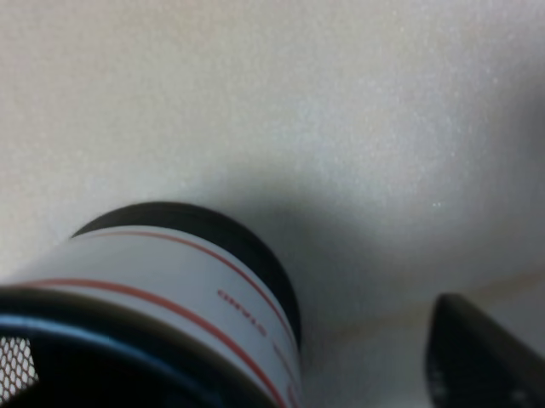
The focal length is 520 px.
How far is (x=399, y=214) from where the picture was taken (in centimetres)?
16.5

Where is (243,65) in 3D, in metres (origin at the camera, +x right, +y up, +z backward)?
(-0.009, 0.042, -0.160)

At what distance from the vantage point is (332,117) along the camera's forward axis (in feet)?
0.53

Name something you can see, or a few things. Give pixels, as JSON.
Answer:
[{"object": "cup", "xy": [170, 288]}]

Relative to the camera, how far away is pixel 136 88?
0.16m

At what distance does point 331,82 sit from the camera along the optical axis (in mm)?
160

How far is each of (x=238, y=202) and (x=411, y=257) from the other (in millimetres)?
58

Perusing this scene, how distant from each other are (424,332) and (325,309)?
1.31 inches

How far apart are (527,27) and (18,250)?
17.3cm

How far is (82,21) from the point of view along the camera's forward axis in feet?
0.52

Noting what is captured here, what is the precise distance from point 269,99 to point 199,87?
0.02m

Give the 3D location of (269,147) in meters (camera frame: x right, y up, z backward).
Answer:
(-0.001, 0.017, -0.163)

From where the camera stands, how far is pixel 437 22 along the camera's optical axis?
0.16 m

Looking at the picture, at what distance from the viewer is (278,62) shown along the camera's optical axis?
15.9cm

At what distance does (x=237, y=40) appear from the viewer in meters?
0.16
